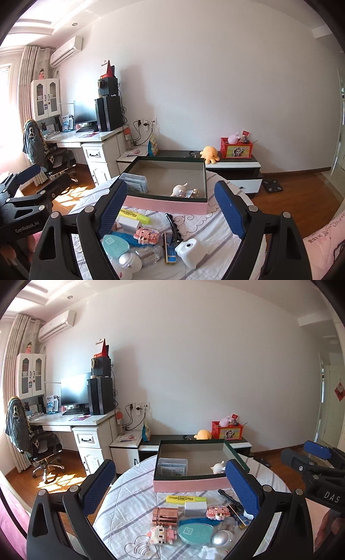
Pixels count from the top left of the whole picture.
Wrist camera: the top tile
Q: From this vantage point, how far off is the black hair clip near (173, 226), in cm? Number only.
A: 27.0
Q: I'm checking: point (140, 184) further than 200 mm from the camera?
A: yep
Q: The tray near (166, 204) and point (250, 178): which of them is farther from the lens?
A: point (250, 178)
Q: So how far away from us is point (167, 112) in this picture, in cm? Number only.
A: 143.1
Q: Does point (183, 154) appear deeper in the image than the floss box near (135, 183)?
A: yep
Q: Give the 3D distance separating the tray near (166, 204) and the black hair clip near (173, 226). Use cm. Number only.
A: 6.4
